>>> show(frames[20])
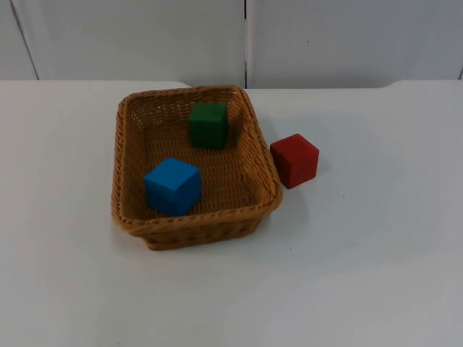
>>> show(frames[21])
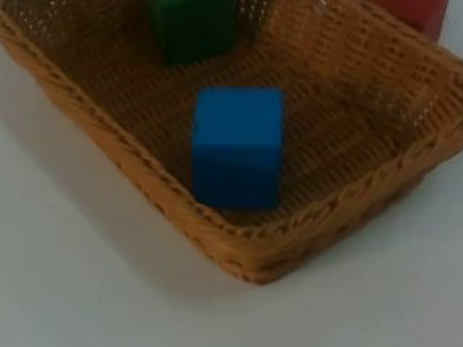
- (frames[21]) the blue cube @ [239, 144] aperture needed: 5 cm
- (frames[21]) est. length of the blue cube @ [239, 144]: 7 cm
